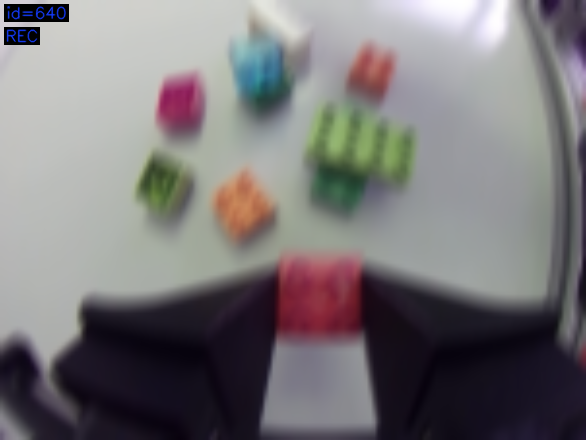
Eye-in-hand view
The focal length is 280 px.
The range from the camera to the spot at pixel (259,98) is 0.172 meters.
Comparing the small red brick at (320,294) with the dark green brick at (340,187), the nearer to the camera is the small red brick.
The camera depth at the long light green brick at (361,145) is 0.148 meters.
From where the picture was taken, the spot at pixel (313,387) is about 0.172 meters away.
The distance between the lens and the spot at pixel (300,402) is 0.171 meters.
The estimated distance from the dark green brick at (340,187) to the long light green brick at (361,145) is 0.031 meters.
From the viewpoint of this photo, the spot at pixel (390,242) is 0.181 meters away.
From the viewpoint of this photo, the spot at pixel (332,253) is 0.182 meters away.
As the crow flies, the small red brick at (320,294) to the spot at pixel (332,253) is 0.092 meters.
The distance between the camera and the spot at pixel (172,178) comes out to 0.176 meters.
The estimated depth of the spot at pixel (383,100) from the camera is 0.193 meters.
